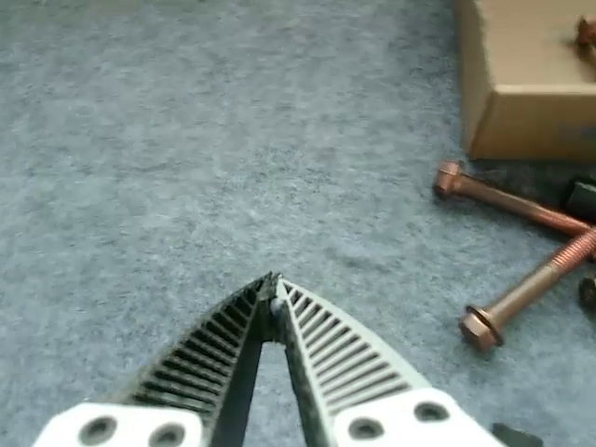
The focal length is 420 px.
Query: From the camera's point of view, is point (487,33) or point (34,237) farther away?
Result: point (34,237)
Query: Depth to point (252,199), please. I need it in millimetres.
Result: 227
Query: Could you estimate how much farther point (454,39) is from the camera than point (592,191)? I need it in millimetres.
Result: 64
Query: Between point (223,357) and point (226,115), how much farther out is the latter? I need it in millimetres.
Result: 158
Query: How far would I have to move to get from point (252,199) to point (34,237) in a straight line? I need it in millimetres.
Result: 125
